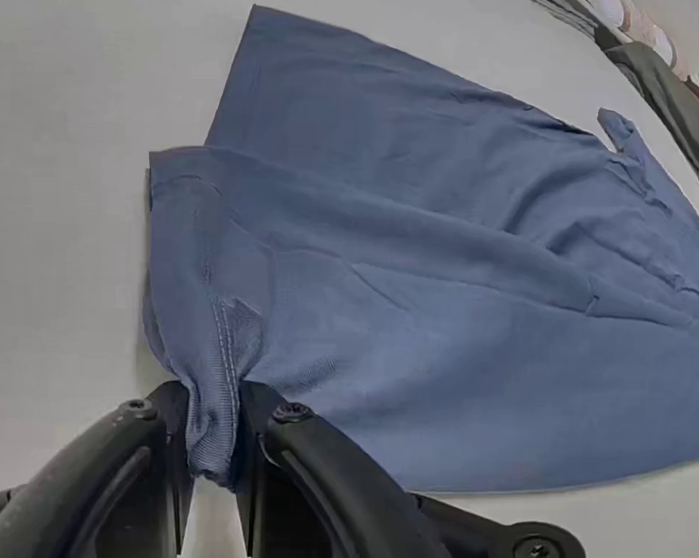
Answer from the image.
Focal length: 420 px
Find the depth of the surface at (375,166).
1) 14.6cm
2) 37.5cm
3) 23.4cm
3
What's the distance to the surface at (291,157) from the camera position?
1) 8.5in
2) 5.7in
1
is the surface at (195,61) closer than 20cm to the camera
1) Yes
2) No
2
